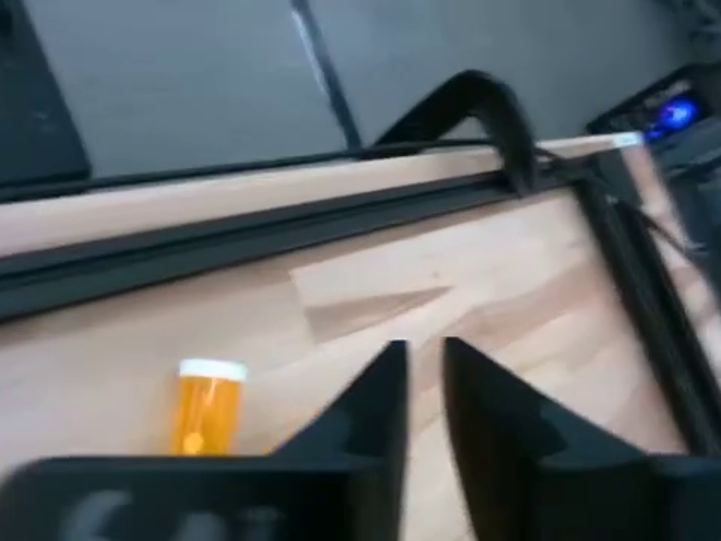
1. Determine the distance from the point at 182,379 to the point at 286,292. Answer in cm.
6.7 cm
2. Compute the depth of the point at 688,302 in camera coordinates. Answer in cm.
48.8 cm
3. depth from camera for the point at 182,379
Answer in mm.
194 mm
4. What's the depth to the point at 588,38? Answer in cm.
268.2 cm
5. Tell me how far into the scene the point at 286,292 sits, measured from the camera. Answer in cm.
24.2 cm
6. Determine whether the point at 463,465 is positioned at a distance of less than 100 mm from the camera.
yes
